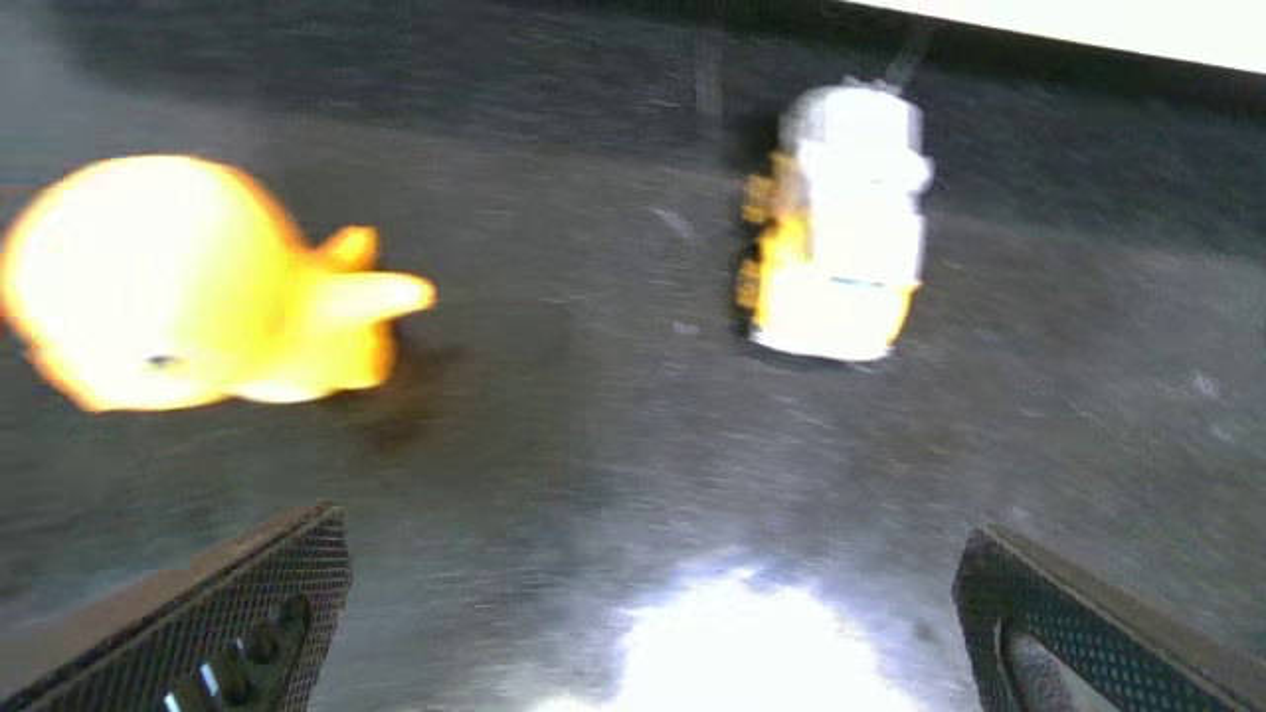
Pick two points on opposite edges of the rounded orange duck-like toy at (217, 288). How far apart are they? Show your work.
Actual span ≈ 6.4 cm
Endpoints: (214, 162), (220, 398)
Apparent span = √((220 − 214)² + (398 − 162)²) = 236 px
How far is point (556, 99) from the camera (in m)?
0.33
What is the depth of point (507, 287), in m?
0.31
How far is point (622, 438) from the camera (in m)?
0.29
